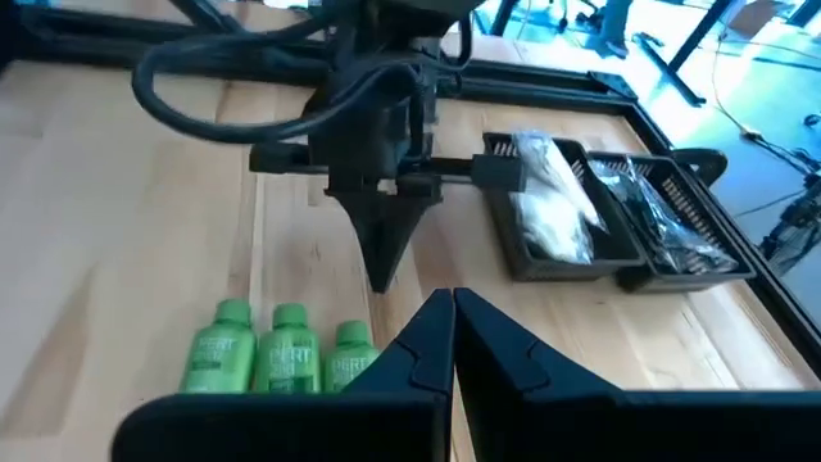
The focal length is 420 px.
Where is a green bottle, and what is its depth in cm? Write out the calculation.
Position in the image: (221, 357)
Endpoints: (192, 341), (252, 355)
Size in pixels = sqrt((252 - 192)^2 + (355 - 341)^2) = 62 px
Real size: about 3.7 cm
Depth = focal length * real size / size in pixels = 420 * 3.7 / 62 = 25.1 cm
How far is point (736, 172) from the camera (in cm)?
225.7
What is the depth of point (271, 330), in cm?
27.2
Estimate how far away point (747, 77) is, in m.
3.167
